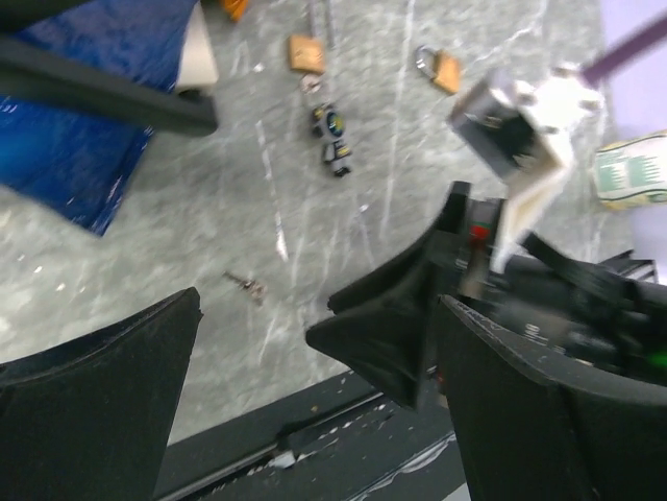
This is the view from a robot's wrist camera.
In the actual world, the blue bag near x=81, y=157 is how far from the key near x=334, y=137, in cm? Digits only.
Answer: 17.9
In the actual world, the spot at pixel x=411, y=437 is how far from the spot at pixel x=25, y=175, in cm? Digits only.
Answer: 35.8
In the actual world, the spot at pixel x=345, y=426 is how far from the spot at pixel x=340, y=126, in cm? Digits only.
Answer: 24.9
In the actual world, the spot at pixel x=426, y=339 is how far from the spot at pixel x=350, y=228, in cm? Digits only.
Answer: 17.3
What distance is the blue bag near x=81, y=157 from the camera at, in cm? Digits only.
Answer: 22.8
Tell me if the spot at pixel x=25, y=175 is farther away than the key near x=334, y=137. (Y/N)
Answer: N.
